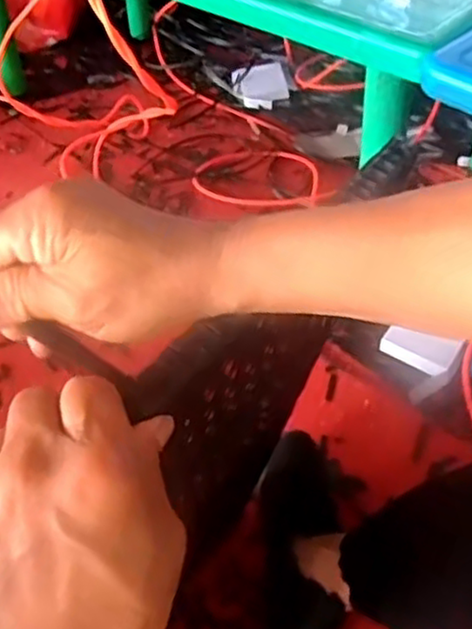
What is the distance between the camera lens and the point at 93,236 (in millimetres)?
254

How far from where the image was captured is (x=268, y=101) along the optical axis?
1.577 metres

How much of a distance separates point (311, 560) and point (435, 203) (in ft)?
1.915

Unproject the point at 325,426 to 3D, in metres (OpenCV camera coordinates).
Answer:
(0.121, 0.148, 0.980)

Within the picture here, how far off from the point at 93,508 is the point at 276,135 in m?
1.367

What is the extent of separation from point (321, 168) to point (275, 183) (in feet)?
0.333

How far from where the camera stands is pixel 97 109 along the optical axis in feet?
5.311

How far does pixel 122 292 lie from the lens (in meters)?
0.257

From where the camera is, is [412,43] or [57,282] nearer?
[57,282]

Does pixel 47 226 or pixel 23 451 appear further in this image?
pixel 47 226

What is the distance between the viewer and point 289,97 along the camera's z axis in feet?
5.107

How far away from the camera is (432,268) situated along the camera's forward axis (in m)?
0.250

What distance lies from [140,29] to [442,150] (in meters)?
0.880

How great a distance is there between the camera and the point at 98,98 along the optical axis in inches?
64.28

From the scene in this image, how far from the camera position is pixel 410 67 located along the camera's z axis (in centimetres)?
75.3

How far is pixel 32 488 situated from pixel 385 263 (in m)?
0.140

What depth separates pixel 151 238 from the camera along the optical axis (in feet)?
0.850

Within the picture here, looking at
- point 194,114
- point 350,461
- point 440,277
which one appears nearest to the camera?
point 440,277

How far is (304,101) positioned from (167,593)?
1444mm

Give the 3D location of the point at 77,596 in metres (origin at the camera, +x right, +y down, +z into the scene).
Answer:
(-0.046, 0.080, 0.216)

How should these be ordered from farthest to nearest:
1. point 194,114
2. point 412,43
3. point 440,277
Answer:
point 194,114, point 412,43, point 440,277

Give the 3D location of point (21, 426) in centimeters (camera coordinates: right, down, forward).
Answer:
(-7.2, 3.7, 24.2)

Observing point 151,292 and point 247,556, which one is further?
point 247,556
